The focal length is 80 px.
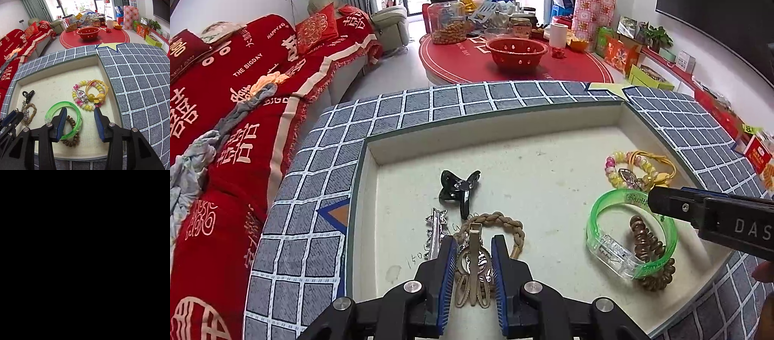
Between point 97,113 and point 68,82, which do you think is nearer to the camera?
point 97,113

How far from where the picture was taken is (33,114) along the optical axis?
157 mm

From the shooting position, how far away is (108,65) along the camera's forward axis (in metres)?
0.210

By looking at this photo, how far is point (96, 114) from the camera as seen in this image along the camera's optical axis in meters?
0.107

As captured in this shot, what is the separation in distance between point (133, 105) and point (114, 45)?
225 mm

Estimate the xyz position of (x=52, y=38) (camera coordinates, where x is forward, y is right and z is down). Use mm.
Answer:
(1739, -830, -1253)

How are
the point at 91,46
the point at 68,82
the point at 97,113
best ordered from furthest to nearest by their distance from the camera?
the point at 91,46 > the point at 68,82 > the point at 97,113

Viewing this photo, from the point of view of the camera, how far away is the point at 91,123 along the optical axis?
135 mm

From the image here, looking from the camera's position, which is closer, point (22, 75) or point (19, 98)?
point (19, 98)

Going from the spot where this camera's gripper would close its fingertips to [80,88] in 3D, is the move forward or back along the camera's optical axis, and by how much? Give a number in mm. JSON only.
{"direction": "forward", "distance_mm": 52}

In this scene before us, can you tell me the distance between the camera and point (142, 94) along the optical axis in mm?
146

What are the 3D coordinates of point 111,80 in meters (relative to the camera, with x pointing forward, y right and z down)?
(0.182, 0.061, -0.012)

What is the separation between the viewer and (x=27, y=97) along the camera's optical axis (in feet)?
0.584

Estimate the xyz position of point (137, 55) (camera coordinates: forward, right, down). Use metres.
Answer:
(0.215, 0.175, -0.100)

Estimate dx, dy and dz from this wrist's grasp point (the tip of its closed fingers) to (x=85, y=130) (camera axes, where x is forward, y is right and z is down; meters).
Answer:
(0.002, 0.009, 0.039)

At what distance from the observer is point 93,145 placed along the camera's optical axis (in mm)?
111

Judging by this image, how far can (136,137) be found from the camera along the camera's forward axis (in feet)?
0.173

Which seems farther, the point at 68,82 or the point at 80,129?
the point at 68,82

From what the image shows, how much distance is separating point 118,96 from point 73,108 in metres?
0.095

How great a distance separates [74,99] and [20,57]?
1.091 m

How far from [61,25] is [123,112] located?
239.8 cm

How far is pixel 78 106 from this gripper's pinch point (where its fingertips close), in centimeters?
3.1

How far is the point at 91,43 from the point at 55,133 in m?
0.577

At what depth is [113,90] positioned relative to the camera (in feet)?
0.431

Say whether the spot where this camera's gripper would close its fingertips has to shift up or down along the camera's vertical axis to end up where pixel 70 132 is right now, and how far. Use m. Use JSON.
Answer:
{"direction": "down", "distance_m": 0.030}

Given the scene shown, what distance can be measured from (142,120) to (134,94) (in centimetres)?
5.8

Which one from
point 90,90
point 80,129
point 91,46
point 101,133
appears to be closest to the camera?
point 101,133
